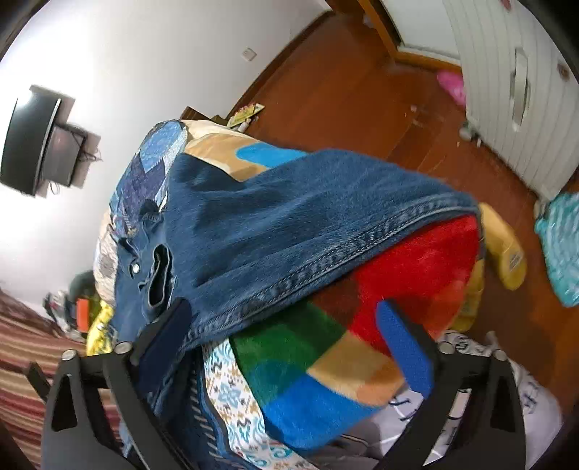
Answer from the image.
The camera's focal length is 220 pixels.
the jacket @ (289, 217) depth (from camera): 0.143 meters
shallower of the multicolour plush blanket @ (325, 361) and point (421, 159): the multicolour plush blanket @ (325, 361)
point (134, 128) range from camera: 1.116 meters
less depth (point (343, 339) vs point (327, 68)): point (343, 339)
